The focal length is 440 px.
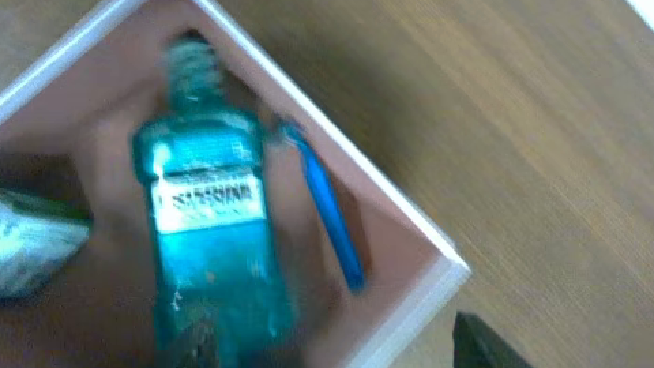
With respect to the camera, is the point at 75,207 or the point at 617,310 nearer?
the point at 75,207

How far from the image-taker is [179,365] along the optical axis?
74 millimetres

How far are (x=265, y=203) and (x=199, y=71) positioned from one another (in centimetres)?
8.3

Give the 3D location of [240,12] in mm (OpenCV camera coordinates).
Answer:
(-56, -111, 285)

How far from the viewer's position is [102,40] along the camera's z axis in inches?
7.59

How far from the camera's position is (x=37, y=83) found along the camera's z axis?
18.3cm

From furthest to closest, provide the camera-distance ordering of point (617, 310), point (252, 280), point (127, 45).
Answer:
point (617, 310), point (252, 280), point (127, 45)

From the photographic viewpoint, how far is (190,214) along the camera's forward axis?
23.9cm

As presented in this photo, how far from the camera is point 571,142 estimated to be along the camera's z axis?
31.4 cm

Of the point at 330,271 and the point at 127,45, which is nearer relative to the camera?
the point at 127,45

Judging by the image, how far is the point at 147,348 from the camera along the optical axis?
0.265 m

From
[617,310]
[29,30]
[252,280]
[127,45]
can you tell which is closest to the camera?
[127,45]

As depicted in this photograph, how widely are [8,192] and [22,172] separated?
32 millimetres

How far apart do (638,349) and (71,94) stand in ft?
1.294

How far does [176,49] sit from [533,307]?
0.284m

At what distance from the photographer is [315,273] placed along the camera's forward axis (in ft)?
0.924

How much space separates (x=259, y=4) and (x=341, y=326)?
0.210 meters

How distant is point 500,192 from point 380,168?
8.6cm

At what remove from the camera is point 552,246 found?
0.309 metres

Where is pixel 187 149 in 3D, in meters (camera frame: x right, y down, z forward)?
(-0.075, -0.019, 0.237)

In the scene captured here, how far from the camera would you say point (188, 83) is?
24.8 centimetres

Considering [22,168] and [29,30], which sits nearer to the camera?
[22,168]

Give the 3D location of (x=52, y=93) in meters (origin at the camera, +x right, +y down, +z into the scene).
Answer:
(-0.123, -0.041, 0.196)
